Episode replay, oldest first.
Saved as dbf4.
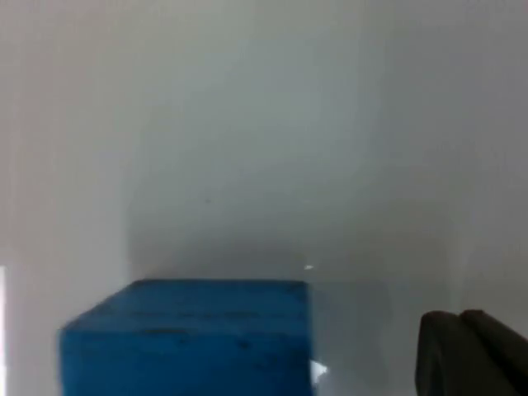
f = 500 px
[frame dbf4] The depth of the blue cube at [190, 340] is 9.8 centimetres.
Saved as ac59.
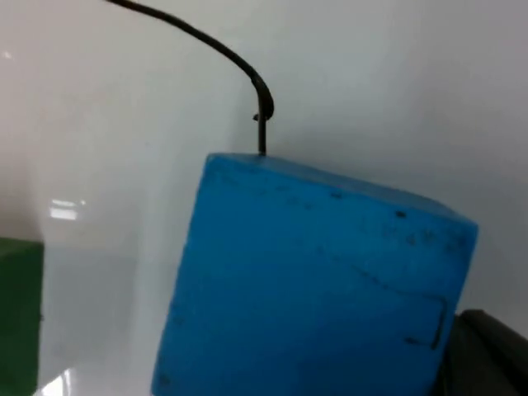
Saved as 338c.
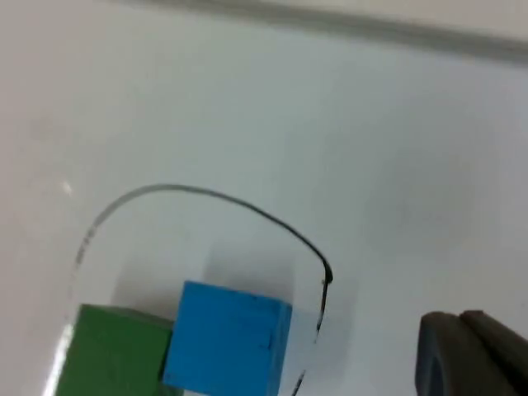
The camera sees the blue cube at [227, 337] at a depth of 23.7 centimetres.
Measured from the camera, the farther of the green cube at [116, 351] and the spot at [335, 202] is the spot at [335, 202].
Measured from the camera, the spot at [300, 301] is 28.6 centimetres away.
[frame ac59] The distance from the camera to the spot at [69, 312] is 15.5 centimetres.
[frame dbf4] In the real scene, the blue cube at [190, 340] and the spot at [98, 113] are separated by 7.9 centimetres, point to point.
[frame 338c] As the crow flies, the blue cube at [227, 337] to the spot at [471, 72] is 20.7 centimetres.
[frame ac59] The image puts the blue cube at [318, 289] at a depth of 9.3 centimetres.
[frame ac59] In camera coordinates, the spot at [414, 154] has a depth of 13.5 centimetres.
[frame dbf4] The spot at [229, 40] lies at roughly 14.2 centimetres from the camera.
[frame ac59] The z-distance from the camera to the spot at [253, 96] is 14.1 centimetres.
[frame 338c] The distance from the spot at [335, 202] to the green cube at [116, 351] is 14.4 centimetres.
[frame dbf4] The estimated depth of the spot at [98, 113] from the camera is 14.6 centimetres.
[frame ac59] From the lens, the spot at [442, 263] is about 8.9 centimetres away.
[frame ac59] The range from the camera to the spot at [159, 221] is 14.8 centimetres.
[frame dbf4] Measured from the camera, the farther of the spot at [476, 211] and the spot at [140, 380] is the spot at [476, 211].
